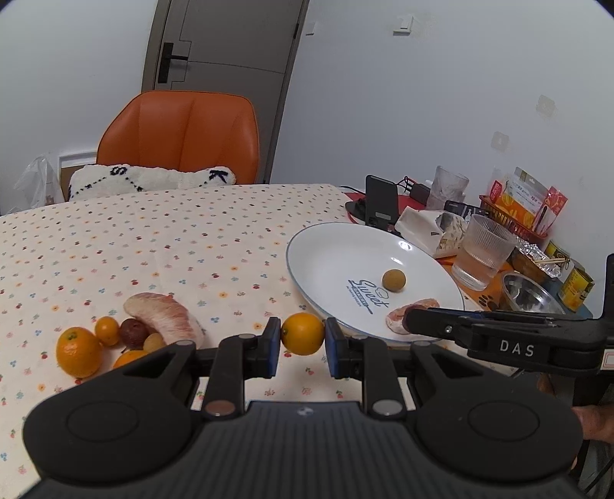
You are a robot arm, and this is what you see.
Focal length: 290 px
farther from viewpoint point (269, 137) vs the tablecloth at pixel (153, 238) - point (269, 137)
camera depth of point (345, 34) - 1086 millimeters
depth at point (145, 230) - 332 millimeters
